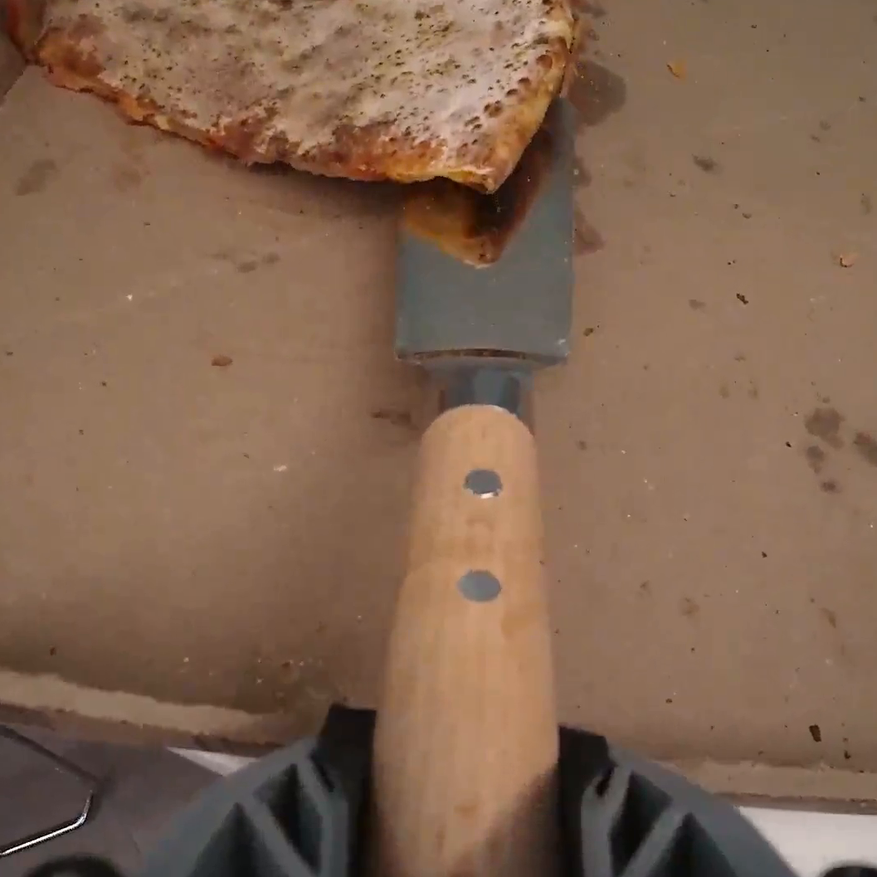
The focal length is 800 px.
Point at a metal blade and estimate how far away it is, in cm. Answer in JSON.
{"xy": [463, 308], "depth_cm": 20.2}
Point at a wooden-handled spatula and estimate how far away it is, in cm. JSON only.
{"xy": [463, 868], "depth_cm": 8.8}
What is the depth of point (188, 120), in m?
0.250
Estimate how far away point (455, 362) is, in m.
0.196
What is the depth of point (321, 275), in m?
0.243
